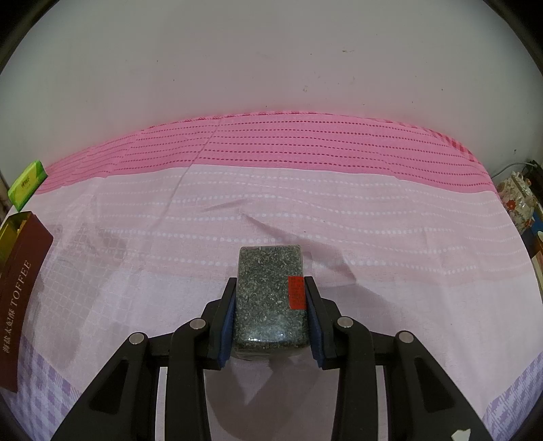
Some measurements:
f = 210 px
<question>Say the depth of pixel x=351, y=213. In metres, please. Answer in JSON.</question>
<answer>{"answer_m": 0.163}</answer>
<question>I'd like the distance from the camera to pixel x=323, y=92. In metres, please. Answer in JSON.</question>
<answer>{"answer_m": 0.263}</answer>
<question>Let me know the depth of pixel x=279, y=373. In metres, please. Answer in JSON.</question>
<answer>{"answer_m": 0.092}</answer>
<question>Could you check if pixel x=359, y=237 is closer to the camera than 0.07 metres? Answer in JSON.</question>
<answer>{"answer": false}</answer>
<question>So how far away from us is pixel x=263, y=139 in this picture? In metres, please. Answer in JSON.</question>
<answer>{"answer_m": 0.246}</answer>
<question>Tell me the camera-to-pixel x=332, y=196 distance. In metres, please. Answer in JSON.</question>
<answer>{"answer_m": 0.177}</answer>
